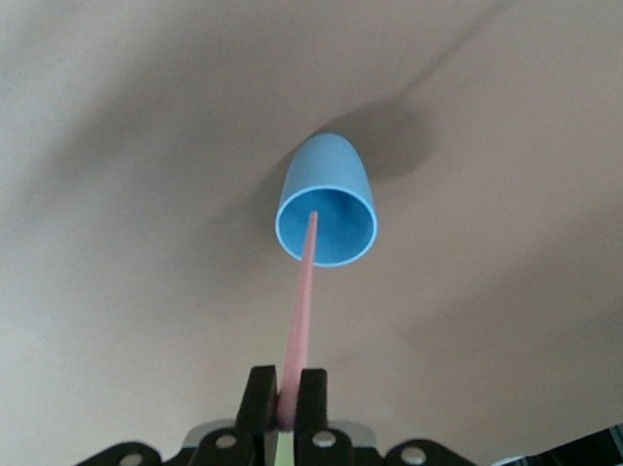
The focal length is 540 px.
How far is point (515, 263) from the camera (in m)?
0.567
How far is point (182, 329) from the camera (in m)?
0.621
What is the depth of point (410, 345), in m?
0.645
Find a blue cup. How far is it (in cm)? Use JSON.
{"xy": [326, 181], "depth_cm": 37.9}
